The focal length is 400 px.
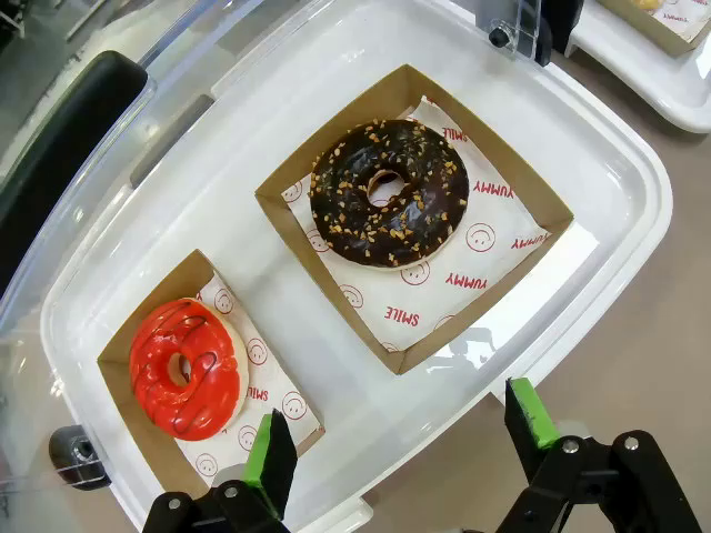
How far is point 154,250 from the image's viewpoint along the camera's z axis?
28.9 centimetres

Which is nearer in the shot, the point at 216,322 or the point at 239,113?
the point at 216,322

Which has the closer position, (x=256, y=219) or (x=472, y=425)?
(x=472, y=425)

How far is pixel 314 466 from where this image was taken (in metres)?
0.238

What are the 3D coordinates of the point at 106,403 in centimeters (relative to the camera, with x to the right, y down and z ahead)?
(-20.3, 10.8, 27.3)

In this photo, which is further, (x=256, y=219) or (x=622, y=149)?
(x=256, y=219)

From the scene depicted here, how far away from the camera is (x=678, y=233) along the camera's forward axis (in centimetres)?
21.1

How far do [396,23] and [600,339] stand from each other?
272 mm

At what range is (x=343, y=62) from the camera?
278mm

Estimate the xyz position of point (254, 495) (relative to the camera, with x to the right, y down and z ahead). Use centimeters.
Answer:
(-2.4, 5.4, 8.5)

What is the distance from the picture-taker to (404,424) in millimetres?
229

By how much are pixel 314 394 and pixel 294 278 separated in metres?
0.076

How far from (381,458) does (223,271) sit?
0.163 metres

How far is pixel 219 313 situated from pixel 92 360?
149 mm

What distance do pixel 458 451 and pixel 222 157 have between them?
0.874ft

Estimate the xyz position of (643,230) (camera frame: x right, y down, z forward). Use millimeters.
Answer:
(179, -25, 202)

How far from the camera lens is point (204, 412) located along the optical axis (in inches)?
9.17

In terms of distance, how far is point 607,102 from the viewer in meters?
0.232

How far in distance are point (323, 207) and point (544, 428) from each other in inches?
6.75

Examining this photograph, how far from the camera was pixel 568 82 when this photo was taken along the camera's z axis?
21.5 centimetres

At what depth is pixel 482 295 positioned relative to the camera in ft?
0.750
